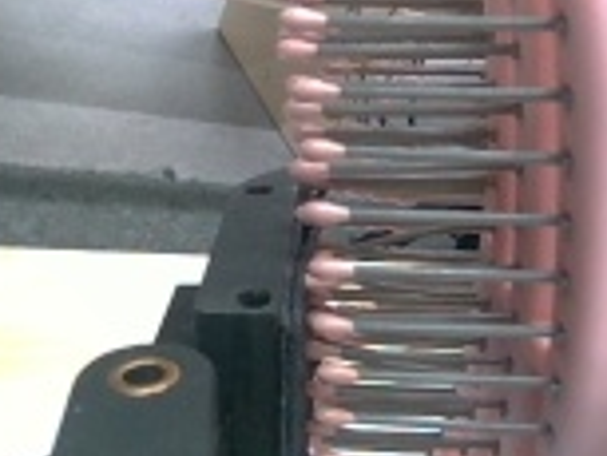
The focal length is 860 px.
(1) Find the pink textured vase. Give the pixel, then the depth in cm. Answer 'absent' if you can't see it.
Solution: absent
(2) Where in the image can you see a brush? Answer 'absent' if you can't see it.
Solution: x=529, y=208
